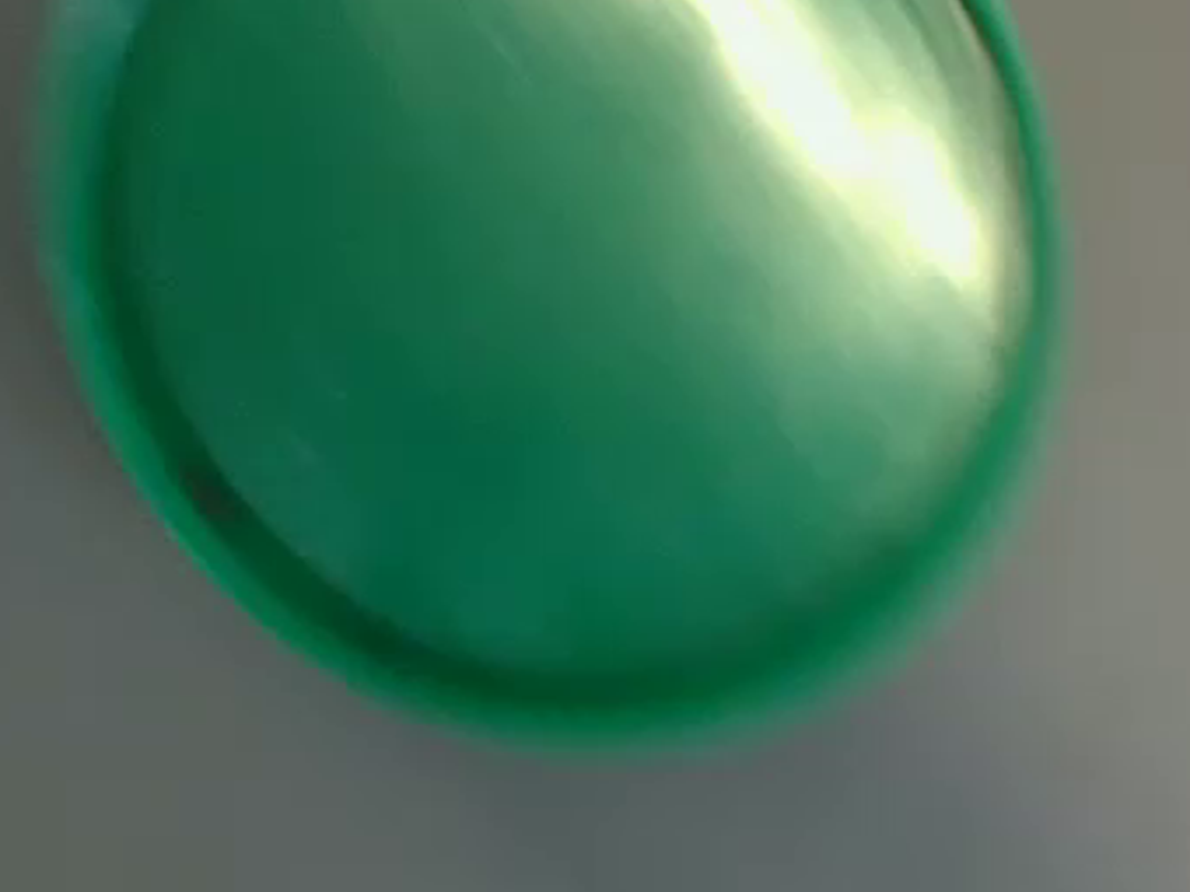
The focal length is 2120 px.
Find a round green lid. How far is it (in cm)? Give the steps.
Location: (547, 222)
Edges: (54, 281), (1055, 281)
Apparent size = 1055 - 54 = 1001 px
Physical size ≈ 8.8 cm
Depth = focal length · physical size / apparent size = 2120 · 8.8 / 1001 = 18.6 cm
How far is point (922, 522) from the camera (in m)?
0.197
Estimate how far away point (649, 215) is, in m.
0.185
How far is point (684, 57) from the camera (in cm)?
18.0
